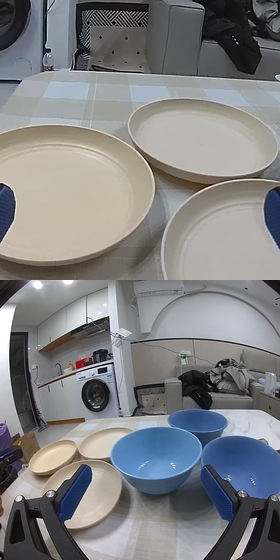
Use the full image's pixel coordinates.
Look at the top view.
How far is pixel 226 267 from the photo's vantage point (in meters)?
0.263

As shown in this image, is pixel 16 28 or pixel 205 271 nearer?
pixel 205 271

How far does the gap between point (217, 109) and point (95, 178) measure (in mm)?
300

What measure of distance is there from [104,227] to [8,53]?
77.49 inches

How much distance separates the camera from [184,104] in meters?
0.568

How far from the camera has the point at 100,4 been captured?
219.3 centimetres

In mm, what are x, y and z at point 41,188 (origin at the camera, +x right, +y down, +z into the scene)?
(-118, 61, 344)

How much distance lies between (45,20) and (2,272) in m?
1.887

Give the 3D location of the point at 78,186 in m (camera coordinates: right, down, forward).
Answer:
(-0.075, 0.058, 0.358)

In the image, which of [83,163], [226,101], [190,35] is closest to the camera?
[83,163]

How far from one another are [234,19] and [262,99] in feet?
4.854

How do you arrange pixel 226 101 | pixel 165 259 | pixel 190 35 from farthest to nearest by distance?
pixel 190 35 → pixel 226 101 → pixel 165 259

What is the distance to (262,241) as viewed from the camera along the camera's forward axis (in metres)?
0.290

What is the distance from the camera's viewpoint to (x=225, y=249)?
282 mm

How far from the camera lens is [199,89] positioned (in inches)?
27.33

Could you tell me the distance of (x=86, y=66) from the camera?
2.389 meters

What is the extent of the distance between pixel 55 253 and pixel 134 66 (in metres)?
2.275

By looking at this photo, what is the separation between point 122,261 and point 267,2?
238.9cm

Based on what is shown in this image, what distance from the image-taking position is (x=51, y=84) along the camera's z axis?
647 millimetres

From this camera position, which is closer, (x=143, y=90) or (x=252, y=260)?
(x=252, y=260)

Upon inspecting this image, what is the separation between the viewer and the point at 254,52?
1827 millimetres

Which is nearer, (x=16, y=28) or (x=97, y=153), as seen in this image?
(x=97, y=153)

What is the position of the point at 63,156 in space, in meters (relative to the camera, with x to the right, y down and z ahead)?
(-0.108, 0.024, 0.409)
